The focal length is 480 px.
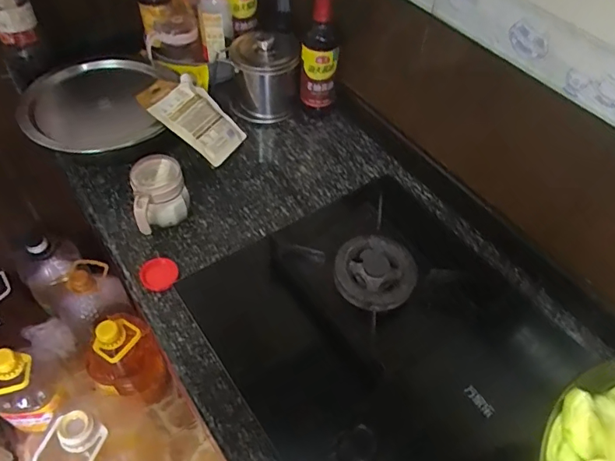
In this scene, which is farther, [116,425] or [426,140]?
[116,425]

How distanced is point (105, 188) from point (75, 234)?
593 mm

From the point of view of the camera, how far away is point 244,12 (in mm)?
958

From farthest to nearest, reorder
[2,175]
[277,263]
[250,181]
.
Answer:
1. [2,175]
2. [250,181]
3. [277,263]

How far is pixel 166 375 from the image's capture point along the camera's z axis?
4.398 feet

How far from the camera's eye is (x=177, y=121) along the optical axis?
87.8cm

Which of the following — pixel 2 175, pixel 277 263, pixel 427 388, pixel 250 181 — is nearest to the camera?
pixel 427 388

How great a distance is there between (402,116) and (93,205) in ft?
2.043

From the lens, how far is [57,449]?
0.934 m

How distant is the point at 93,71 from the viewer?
95.6 centimetres

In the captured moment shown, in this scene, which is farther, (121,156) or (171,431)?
(171,431)

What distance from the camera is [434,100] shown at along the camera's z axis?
0.923 meters

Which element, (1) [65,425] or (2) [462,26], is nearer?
(2) [462,26]

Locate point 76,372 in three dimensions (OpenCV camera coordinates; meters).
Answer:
(-0.644, 0.397, 1.344)

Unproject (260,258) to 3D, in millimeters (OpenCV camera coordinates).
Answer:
(-78, 46, 794)

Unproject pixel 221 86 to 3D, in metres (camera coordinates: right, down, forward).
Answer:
(-0.190, -0.317, 1.062)

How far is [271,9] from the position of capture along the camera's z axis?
1.147 m

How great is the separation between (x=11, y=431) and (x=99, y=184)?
2.598 feet

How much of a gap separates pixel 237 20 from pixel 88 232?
2.423 feet

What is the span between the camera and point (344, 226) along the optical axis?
83.7 cm

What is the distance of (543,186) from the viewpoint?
0.816 metres

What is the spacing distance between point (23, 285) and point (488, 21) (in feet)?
4.079

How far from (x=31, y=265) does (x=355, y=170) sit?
0.904 metres
